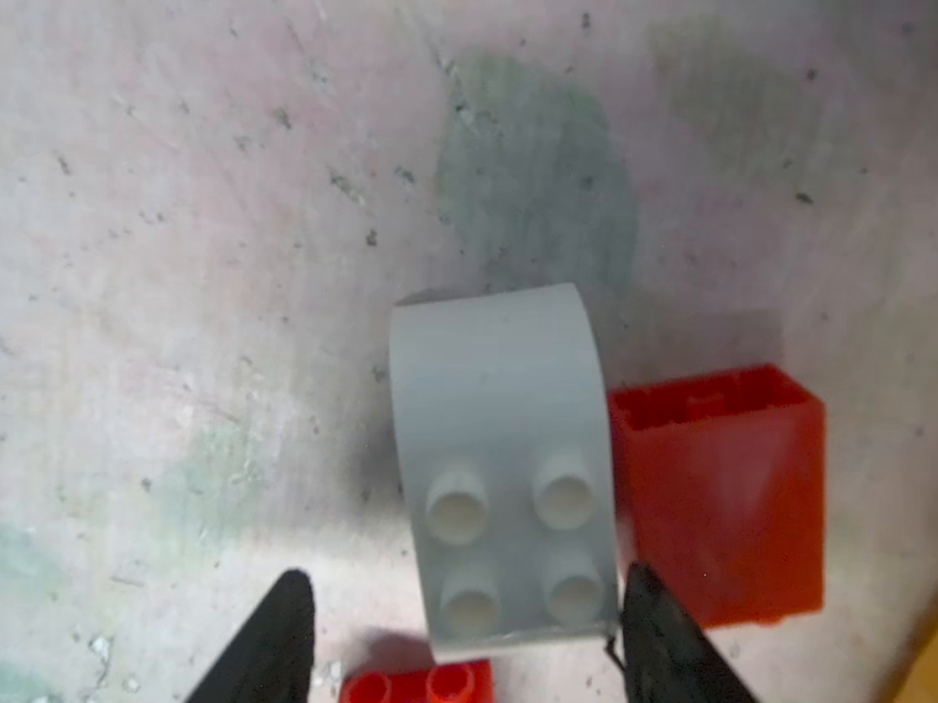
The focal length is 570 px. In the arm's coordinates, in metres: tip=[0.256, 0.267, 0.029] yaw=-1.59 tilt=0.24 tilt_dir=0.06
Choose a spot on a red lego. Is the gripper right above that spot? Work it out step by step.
Red lego: pixel (719, 497)
Spot straight below the gripper: (451, 595)
Offset right in the image ≈ 0.043 m
Offset up in the image ≈ 0.016 m
Image right, in the arm's axes = (cos(yaw), sin(yaw)) = (cos(-1.59), sin(-1.59)) = (-0.019, -1.000)
Image up, in the arm's axes = (-sin(yaw), cos(yaw)) = (1.000, -0.019)
Move = offset right × image right + offset up × image up = 0.043 × (-0.019, -1.000) + 0.016 × (1.000, -0.019) = (0.015, -0.043) m
Goal = tip + move = (0.256, 0.267) + (0.015, -0.043) = (0.271, 0.224) m
Length of the move = √(0.015² + (-0.043)²) = 0.046 m
Lined up (within 0.02 m)? 0.046 ≥ 0.02, so no
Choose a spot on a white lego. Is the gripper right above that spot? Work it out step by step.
White lego: pixel (501, 471)
Spot straight below the gripper: (451, 595)
Offset right in the image ≈ 0.008 m
Offset up in the image ≈ 0.025 m
Image right, in the arm's axes = (cos(yaw), sin(yaw)) = (cos(-1.59), sin(-1.59)) = (-0.019, -1.000)
Image up, in the arm's axes = (-sin(yaw), cos(yaw)) = (1.000, -0.019)
Move = offset right × image right + offset up × image up = 0.008 × (-0.019, -1.000) + 0.025 × (1.000, -0.019) = (0.025, -0.008) m
Goal = tip + move = (0.256, 0.267) + (0.025, -0.008) = (0.281, 0.259) m
Length of the move = √(0.025² + (-0.008)²) = 0.026 m
Lined up (within 0.02 m)? 0.026 ≥ 0.02, so no
